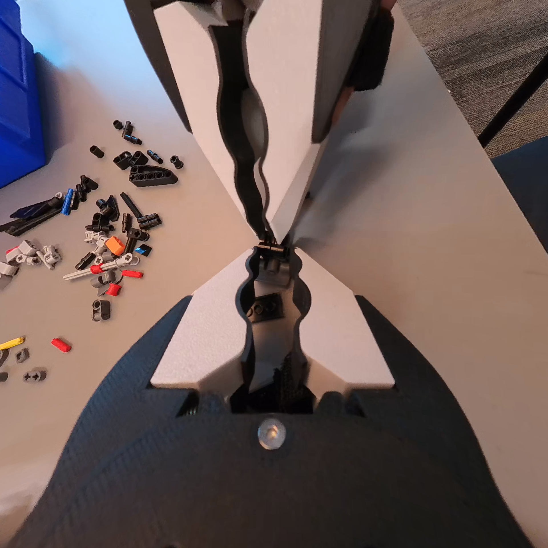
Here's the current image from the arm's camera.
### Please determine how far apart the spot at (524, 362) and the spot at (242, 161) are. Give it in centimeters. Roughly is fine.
17 cm.

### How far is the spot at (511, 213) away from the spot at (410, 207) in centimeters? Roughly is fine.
5 cm.

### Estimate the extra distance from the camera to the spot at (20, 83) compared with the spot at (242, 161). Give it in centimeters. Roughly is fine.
9 cm.

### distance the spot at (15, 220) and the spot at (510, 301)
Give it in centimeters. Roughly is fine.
38 cm.

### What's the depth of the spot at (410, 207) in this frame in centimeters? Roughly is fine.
15 cm.

